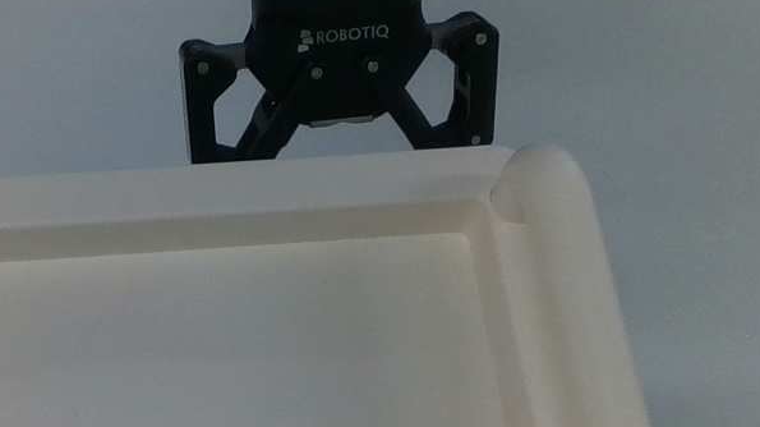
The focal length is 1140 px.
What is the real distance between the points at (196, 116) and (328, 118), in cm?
6.0
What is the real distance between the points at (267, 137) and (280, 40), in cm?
4.3
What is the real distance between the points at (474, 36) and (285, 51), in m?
0.084
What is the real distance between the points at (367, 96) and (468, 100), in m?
0.047
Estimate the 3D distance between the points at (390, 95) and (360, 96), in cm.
1.3
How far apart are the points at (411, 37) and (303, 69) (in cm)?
5.1
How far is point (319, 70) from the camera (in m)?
0.494
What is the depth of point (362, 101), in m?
0.511
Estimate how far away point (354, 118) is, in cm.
51.6
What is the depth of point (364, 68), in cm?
49.6
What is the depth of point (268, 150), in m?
0.516
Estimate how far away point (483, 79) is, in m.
0.512
